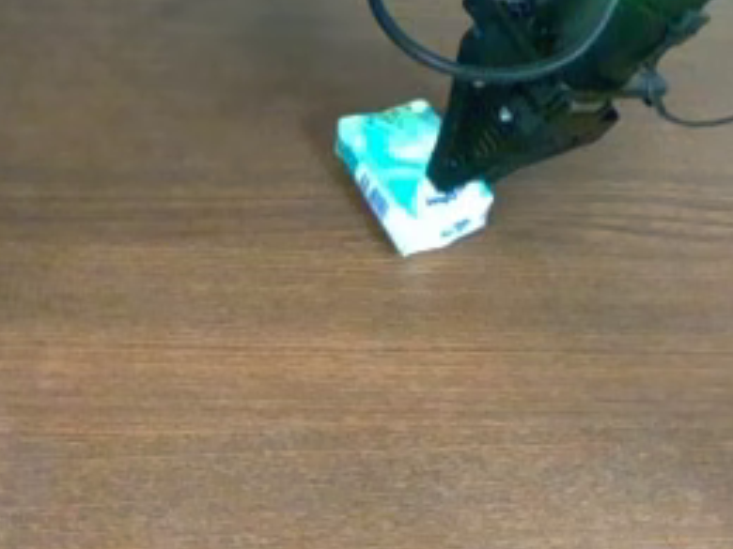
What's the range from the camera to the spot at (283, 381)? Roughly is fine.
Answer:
Approx. 16 inches
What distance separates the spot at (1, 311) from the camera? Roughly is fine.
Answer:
Approx. 16 inches
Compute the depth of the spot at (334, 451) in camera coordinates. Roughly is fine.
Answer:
Approx. 16 inches
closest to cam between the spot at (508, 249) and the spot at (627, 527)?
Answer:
The spot at (627, 527)
